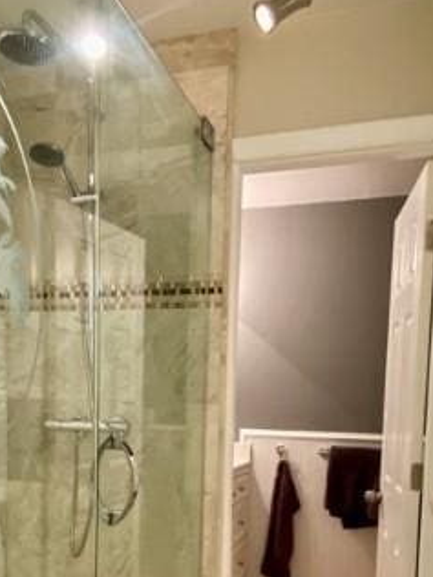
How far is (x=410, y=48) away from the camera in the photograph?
1.91m

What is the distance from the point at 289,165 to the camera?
6.50 feet

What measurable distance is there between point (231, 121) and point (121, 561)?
4.94 feet

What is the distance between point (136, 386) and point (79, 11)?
1.06 m

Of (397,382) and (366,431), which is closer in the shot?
(397,382)

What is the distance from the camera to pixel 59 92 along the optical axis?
1.88 meters

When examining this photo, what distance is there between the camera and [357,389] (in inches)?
130

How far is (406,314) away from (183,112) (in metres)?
1.01

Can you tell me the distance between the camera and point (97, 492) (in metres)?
1.69

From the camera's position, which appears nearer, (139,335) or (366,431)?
(139,335)

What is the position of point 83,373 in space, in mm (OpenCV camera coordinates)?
(-428, 286, 1761)

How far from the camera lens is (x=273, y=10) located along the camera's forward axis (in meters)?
1.61

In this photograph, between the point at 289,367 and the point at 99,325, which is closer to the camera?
the point at 99,325

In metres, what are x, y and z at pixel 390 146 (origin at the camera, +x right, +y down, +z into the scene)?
(0.52, -0.38, 1.85)

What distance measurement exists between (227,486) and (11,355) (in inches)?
33.5

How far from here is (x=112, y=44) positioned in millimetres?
1849

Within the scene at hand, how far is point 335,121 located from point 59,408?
1267 millimetres

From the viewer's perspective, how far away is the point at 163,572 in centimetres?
176

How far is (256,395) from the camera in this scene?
3.50m

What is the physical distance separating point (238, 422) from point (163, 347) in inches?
69.7

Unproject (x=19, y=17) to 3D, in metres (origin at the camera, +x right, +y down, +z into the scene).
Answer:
(-0.54, -0.68, 1.77)
